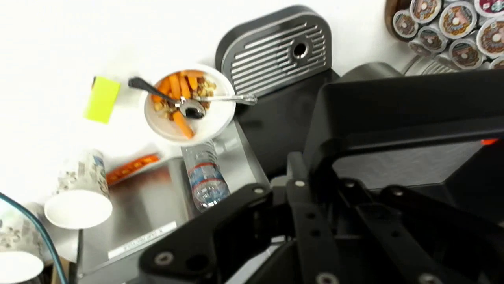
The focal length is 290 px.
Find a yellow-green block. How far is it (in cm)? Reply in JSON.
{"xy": [105, 87], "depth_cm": 39.7}
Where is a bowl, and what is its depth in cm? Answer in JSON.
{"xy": [209, 126], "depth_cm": 54.2}
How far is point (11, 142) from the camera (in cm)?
46.2
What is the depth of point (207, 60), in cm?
48.8
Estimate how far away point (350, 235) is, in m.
0.10
